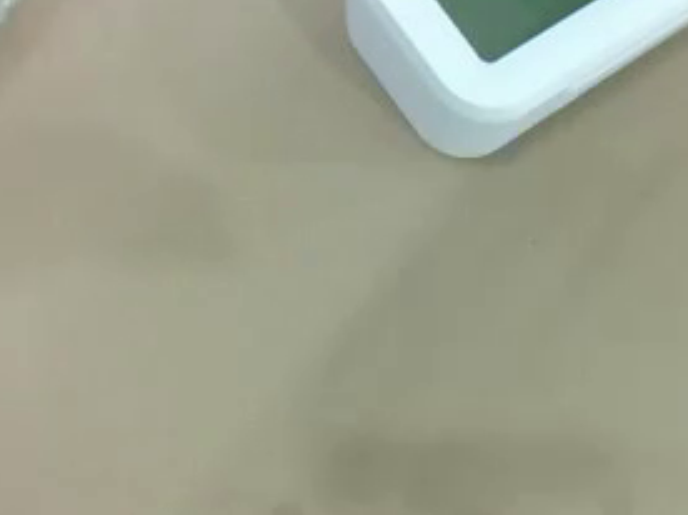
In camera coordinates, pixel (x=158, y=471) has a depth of 0.256 m.
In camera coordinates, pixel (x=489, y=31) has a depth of 0.235 m.
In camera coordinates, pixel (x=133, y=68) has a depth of 0.276 m.
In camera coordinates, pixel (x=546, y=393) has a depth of 0.266 m.
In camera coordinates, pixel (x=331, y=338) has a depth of 0.265 m.
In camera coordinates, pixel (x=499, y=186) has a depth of 0.276 m.
